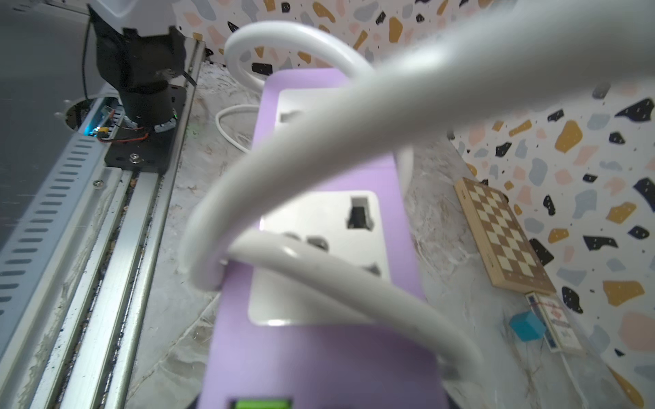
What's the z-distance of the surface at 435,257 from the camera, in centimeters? Somewhere near 41.1 centimeters.
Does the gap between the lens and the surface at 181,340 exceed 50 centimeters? No.
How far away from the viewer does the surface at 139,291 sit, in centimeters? Approximately 24.4 centimeters.
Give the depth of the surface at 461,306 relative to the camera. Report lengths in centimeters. It's 36.8 centimeters away.
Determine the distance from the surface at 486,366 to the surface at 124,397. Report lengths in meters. Around 0.427 meters.
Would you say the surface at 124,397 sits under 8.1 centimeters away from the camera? No.
